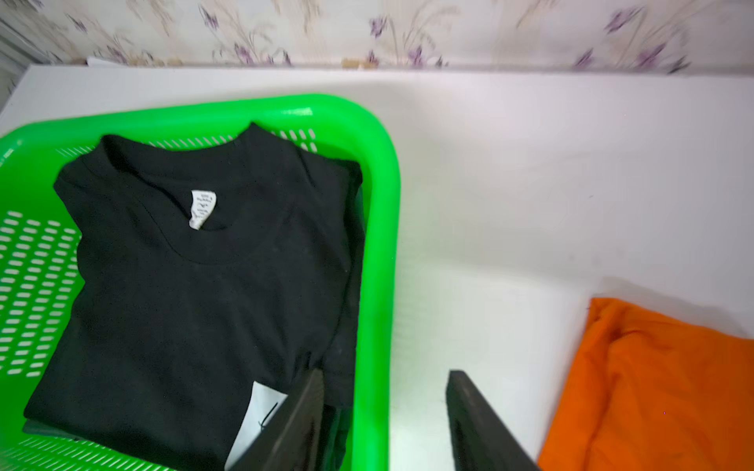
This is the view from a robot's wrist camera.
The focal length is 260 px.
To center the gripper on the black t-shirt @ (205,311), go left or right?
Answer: left
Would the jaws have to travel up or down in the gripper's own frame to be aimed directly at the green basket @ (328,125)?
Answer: up
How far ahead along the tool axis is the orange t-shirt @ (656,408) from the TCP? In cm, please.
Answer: 4.0
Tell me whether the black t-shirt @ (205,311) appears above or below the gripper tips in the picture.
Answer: above
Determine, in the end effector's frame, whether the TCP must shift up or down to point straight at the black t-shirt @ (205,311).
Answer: down
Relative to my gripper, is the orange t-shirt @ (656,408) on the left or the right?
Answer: right
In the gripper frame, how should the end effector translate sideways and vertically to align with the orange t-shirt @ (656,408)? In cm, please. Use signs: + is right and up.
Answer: 17.1, -7.6
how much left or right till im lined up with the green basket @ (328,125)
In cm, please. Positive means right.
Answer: -3.5
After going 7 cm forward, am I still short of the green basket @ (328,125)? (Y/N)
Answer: Y
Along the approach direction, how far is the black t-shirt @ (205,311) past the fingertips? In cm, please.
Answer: 9.3
